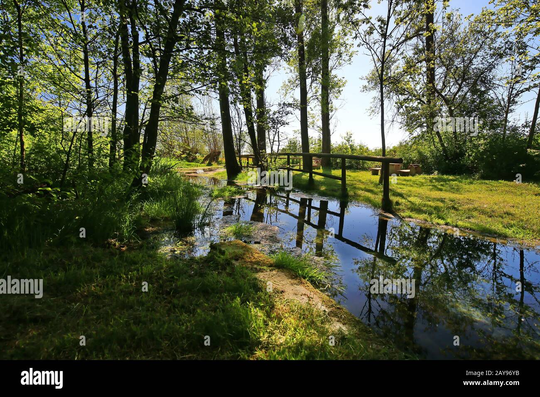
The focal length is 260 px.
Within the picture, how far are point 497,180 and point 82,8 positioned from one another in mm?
12632

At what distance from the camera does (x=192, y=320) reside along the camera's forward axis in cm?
195

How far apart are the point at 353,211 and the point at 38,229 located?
5624 mm

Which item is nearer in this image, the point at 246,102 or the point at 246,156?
the point at 246,102

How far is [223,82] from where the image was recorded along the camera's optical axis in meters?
4.98

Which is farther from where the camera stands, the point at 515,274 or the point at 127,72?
the point at 127,72

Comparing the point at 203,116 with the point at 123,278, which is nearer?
the point at 123,278

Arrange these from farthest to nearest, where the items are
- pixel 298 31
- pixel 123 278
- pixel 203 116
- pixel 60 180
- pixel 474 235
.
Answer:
1. pixel 298 31
2. pixel 203 116
3. pixel 474 235
4. pixel 60 180
5. pixel 123 278

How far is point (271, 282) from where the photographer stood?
2732mm

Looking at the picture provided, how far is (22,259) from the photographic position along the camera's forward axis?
8.37 feet

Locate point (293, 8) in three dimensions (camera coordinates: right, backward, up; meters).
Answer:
(1.01, -11.54, 8.34)

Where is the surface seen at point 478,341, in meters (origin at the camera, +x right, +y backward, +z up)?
(1.59, -2.01, -1.09)

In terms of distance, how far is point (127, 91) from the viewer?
479 cm

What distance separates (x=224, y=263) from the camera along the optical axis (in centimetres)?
304

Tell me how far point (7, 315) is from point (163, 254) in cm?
148

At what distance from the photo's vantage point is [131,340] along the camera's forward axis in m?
1.74

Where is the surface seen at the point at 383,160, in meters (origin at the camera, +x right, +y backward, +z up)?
(2.56, -5.95, 0.86)

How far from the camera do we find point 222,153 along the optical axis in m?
25.5

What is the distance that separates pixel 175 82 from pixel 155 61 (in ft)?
4.78

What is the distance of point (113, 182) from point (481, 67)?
648 inches

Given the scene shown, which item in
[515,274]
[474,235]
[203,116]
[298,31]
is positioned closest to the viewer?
[515,274]

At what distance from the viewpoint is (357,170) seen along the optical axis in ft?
48.9

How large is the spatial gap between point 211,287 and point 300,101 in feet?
37.7
